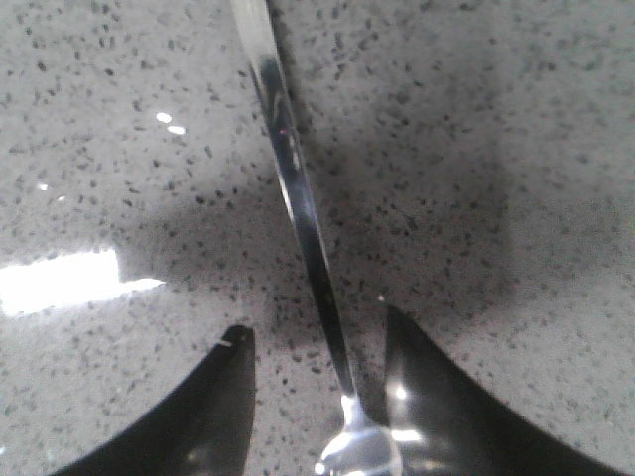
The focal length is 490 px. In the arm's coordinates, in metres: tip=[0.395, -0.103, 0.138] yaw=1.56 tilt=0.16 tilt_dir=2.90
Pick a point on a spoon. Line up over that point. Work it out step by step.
Spoon: pixel (364, 450)
Where the gripper would land: (322, 317)
Gap right in the picture ≈ 0.012 m
Gap up in the picture ≈ -0.046 m
Picture right, in the arm's axes = (cos(yaw), sin(yaw)) = (cos(1.56), sin(1.56)) = (0.011, 1.000)
Picture up, in the arm's axes = (-sin(yaw), cos(yaw)) = (-1.000, 0.011)
Move = gap right × picture right + gap up × picture up = 0.012 × (0.011, 1.000) + (-0.046) × (-1.000, 0.011) = (0.046, 0.011) m
New position = tip + move = (0.395, -0.103) + (0.046, 0.011) = (0.441, -0.092) m
Distance to move = √(0.046² + 0.011²) = 0.047 m
Lined up before moving (within 0.02 m)? 0.047 ≥ 0.02, so no
